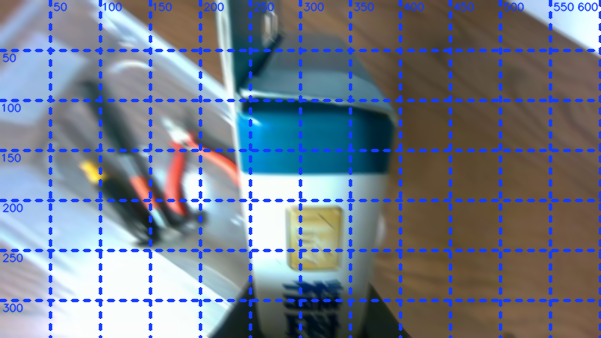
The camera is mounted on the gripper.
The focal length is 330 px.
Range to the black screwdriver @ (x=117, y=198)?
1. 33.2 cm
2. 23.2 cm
1
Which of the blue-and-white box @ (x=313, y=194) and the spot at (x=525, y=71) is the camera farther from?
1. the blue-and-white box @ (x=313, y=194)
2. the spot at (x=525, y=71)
2
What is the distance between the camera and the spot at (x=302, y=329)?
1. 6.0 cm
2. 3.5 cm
1
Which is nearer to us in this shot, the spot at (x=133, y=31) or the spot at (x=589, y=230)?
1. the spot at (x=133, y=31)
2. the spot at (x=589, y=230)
1
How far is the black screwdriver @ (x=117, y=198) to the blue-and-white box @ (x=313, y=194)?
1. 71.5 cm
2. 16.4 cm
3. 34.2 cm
3
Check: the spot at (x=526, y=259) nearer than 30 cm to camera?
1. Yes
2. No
2
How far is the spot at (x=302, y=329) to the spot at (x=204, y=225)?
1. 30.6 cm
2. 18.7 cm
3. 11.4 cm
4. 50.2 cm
1
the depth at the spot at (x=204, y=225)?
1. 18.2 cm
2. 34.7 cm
2
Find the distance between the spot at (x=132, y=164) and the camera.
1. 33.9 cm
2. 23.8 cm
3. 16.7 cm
1
